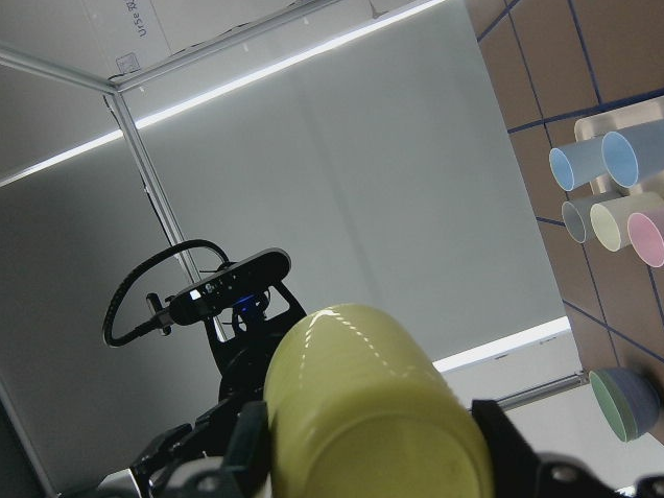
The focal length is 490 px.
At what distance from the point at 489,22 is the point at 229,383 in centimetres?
107.4

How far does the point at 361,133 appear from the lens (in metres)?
2.353

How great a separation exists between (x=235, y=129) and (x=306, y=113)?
0.360 m

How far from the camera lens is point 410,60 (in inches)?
89.90

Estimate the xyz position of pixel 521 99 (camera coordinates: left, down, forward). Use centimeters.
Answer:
(-42.1, -33.2, 107.7)

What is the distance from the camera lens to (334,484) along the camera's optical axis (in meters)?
0.120

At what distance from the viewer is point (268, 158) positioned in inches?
94.49

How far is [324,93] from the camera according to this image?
2.335 metres

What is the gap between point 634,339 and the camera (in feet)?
3.171

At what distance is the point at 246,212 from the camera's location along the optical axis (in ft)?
8.041

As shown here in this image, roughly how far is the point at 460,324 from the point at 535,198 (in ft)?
4.427

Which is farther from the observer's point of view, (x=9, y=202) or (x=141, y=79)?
(x=9, y=202)

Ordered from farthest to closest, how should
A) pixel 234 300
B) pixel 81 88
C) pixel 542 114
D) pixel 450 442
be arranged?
pixel 81 88 > pixel 542 114 > pixel 234 300 > pixel 450 442

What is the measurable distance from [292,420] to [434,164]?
232.4 cm

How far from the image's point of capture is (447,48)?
2.263 meters

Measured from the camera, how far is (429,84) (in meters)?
2.295

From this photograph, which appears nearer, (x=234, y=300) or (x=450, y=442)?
(x=450, y=442)

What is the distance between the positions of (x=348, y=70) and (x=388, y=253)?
904mm

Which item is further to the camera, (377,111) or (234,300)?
(377,111)

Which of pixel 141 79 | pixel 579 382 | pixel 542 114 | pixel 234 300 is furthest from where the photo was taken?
pixel 579 382

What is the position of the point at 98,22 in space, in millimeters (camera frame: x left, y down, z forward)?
(1144, -1112, 2375)

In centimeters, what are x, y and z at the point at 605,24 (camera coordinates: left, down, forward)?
(-38.7, -31.8, 68.2)
